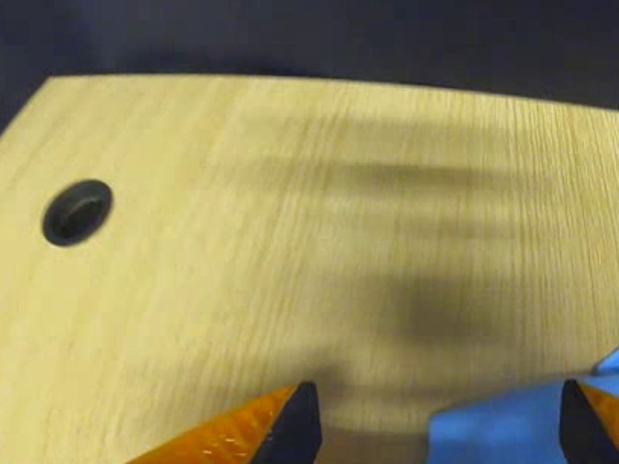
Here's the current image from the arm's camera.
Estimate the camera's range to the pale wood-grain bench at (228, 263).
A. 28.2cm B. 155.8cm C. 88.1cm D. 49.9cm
A
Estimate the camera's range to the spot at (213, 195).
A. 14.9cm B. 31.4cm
B
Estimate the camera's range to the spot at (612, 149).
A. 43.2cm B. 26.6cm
B
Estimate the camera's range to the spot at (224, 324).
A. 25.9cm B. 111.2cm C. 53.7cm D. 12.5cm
A
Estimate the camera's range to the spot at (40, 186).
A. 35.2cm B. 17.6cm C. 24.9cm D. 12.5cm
A
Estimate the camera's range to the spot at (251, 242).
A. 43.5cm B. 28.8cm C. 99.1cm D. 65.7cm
B
